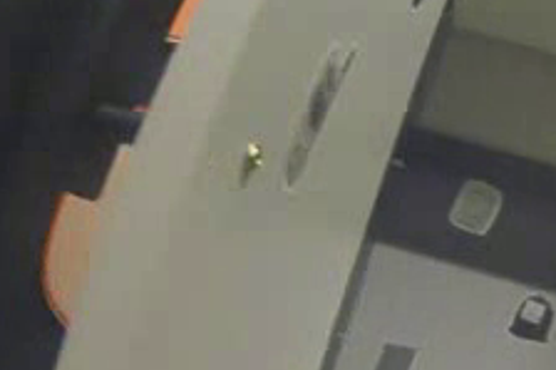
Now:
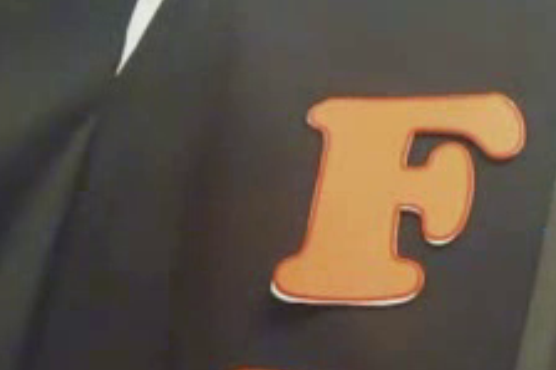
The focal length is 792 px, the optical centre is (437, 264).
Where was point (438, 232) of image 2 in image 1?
hidden
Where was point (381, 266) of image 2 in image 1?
hidden
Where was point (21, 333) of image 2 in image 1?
out of view
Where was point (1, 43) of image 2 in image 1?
out of view
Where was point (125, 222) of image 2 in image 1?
out of view
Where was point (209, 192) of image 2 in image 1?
out of view
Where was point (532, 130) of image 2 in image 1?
out of view
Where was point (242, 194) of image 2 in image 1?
out of view
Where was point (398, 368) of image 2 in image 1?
hidden
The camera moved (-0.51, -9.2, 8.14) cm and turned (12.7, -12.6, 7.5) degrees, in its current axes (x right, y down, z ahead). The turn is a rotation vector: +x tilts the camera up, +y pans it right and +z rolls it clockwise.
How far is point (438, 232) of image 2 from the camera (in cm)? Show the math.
Match in image 1: hidden, so can't triangulate
Estimated depth ~ 94.0 cm
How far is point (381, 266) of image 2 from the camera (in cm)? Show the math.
Match in image 1: hidden, so can't triangulate
Estimated depth ~ 93.9 cm
